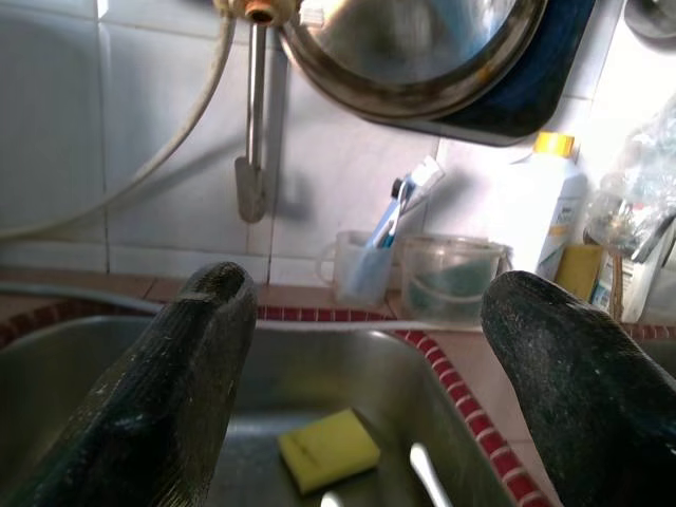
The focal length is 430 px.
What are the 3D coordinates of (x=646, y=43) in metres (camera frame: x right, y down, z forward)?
(0.369, -0.250, 0.517)

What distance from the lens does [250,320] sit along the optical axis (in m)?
0.100

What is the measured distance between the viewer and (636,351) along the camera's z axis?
0.066 m

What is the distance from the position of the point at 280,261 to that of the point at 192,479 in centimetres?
46.9

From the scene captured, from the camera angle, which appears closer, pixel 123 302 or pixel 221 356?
pixel 221 356

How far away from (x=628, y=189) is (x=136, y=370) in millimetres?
618

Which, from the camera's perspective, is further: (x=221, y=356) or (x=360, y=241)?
(x=360, y=241)

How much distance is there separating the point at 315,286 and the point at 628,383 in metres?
0.490

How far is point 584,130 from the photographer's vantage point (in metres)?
0.539

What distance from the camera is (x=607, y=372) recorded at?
0.207 feet

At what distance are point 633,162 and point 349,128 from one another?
0.364m

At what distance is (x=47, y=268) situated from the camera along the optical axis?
0.481 metres

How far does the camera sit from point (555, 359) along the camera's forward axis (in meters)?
0.074

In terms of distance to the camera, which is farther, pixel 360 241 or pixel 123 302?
pixel 360 241

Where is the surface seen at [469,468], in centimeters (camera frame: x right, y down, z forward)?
(10.0, 17.3, 33.5)

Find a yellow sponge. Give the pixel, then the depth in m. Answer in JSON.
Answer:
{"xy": [327, 448], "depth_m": 0.463}

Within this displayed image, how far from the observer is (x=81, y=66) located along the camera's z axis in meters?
0.430

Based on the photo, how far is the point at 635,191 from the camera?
1.723 ft
